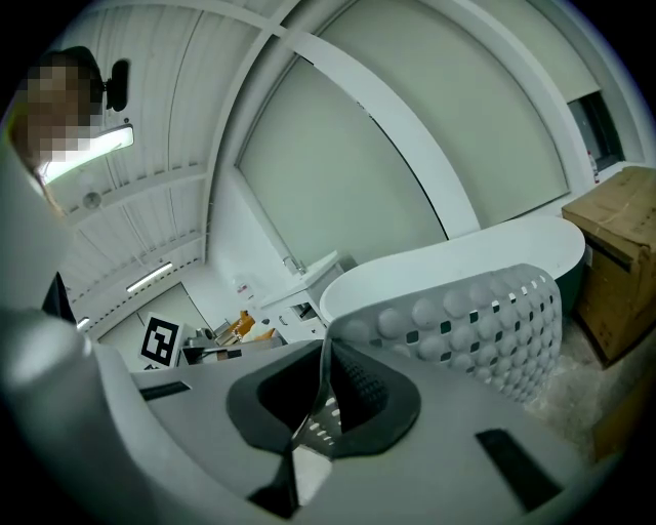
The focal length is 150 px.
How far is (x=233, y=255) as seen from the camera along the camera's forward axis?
8.348 feet

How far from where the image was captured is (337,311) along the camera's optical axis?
785 millimetres

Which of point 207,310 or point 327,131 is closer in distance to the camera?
point 327,131

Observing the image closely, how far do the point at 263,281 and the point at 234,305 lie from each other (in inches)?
114.45

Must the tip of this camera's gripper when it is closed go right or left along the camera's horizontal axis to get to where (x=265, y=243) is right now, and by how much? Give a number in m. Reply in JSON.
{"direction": "left", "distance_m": 0.768}

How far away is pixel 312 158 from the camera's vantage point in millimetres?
1167

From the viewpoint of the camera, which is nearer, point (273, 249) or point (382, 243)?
point (382, 243)

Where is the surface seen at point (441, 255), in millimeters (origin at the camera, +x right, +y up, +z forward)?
(668, 55, 807)

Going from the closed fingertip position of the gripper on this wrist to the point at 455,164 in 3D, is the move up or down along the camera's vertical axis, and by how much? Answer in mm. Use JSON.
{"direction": "up", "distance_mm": 649}

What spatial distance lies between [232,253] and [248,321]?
50.88 inches

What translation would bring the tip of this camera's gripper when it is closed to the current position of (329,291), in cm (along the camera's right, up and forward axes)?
(0.9, -10.8, 81.2)

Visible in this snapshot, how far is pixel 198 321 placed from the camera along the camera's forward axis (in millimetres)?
3824

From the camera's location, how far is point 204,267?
4099 mm

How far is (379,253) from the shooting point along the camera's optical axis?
1262mm

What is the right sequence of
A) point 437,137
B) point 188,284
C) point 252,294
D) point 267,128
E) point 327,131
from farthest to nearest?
1. point 188,284
2. point 252,294
3. point 267,128
4. point 327,131
5. point 437,137

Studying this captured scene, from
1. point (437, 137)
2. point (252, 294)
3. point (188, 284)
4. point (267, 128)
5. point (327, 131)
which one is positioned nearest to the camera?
point (437, 137)

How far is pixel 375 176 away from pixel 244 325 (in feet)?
10.007

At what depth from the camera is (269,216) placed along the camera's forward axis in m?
1.811

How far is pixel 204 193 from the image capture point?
6.152 feet

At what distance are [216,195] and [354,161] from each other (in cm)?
220.6

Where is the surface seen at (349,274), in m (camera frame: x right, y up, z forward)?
(0.137, -0.065, 1.068)

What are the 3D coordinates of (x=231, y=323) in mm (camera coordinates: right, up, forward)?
(-3025, -1807, 4149)

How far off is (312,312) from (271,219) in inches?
48.23

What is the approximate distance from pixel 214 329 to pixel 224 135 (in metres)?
4.862

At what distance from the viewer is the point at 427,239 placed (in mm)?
1001

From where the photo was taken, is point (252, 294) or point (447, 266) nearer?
point (447, 266)

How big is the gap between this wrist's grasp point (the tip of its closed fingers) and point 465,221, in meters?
1.040
